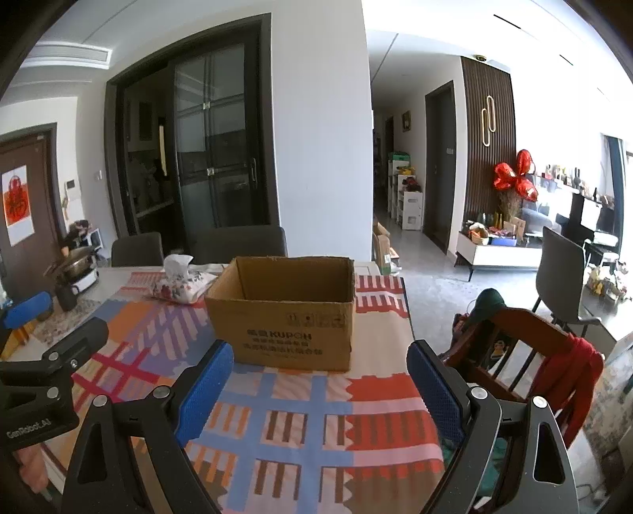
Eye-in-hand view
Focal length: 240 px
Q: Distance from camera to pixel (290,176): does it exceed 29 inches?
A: yes
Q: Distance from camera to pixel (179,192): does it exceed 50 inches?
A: yes
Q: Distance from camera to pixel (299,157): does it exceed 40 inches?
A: yes
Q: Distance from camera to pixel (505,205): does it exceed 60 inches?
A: yes
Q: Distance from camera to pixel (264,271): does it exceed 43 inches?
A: no
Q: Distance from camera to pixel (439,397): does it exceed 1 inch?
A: yes
